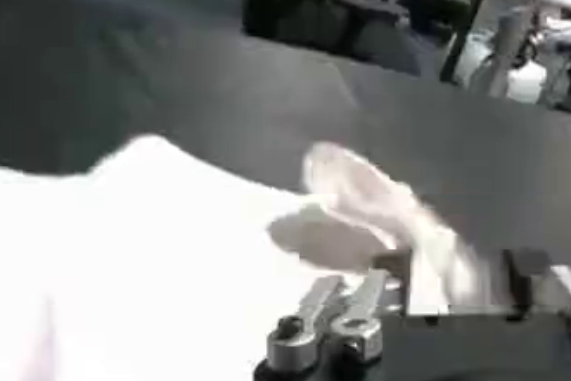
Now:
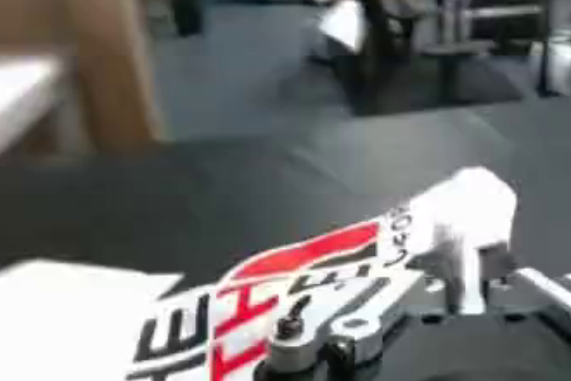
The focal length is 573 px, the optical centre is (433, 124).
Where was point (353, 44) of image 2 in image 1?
out of view
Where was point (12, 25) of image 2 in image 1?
out of view
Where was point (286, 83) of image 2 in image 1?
out of view
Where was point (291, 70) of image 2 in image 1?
out of view
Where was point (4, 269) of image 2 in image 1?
out of view
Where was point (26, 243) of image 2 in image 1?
out of view
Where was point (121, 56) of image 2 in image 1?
out of view
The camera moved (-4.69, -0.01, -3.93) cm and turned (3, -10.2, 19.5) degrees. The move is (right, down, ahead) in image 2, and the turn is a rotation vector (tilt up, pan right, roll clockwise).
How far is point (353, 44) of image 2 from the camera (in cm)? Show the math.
In image 1: out of view, so can't triangulate
Depth by eye ≈ 335.0 cm
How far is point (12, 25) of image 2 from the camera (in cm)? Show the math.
In image 1: out of view, so can't triangulate
Depth by eye ≈ 121.8 cm
